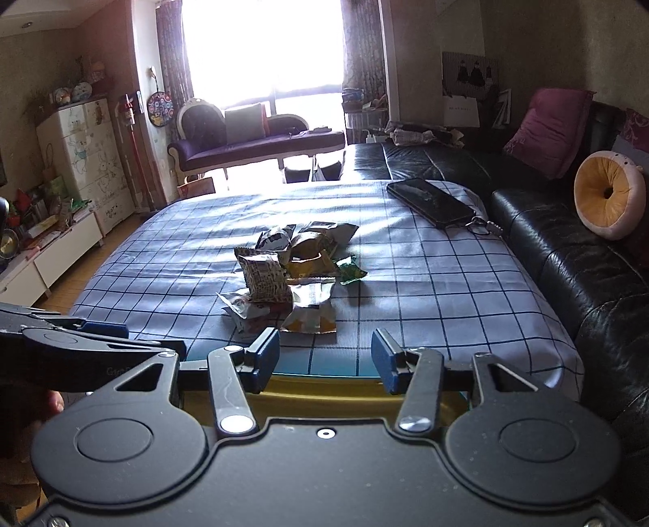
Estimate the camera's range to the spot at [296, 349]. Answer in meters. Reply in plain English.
The spot at [296, 349] sits about 0.27 metres away.
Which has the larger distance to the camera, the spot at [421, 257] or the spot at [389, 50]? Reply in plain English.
I think the spot at [389, 50].
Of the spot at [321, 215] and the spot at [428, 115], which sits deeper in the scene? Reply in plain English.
The spot at [428, 115] is further away.
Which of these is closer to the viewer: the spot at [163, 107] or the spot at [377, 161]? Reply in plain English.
It looks like the spot at [377, 161] is nearer.
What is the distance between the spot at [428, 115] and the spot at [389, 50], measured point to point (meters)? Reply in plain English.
My estimate is 0.59 metres.
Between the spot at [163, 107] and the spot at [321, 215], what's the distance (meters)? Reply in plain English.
It's about 2.84 metres.
